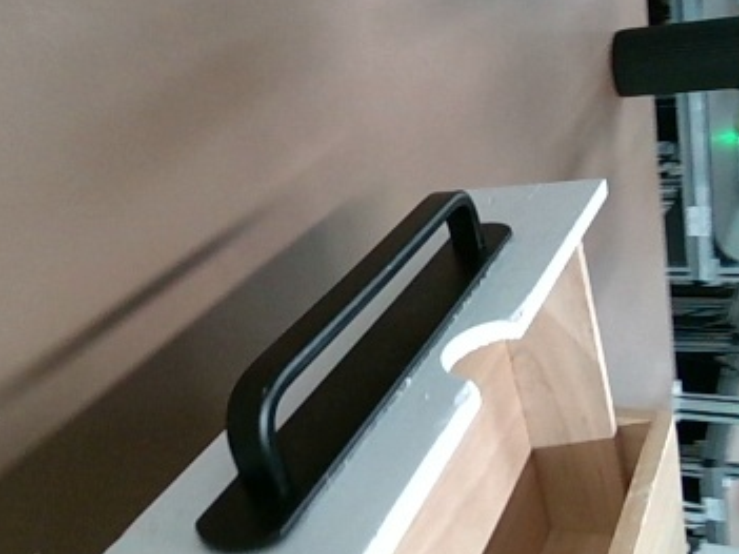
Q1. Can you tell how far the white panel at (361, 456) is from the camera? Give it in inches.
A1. Approximately 9.2 inches

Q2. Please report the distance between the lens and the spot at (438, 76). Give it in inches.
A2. Approximately 25.9 inches

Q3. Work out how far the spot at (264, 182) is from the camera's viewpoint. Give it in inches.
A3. Approximately 18.4 inches

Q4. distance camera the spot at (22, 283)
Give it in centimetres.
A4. Approximately 33.1 centimetres

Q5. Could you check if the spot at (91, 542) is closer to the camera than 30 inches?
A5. Yes

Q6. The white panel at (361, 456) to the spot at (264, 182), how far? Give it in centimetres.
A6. Approximately 26.2 centimetres

